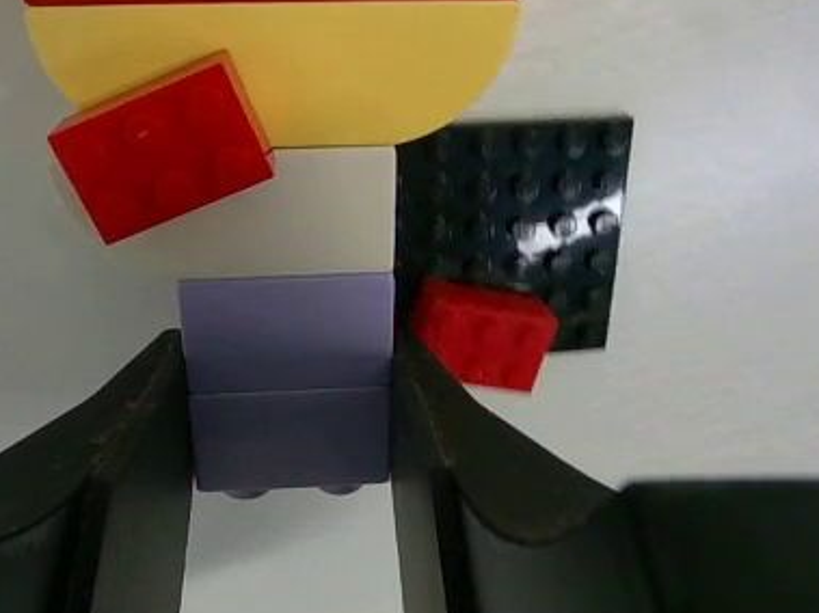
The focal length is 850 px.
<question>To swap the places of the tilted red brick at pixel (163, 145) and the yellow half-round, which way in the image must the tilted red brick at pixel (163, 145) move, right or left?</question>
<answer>right</answer>
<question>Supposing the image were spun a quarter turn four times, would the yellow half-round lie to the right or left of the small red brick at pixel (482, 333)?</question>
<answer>left</answer>
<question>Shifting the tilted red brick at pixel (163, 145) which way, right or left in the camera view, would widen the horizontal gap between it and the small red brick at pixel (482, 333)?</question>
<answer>left</answer>
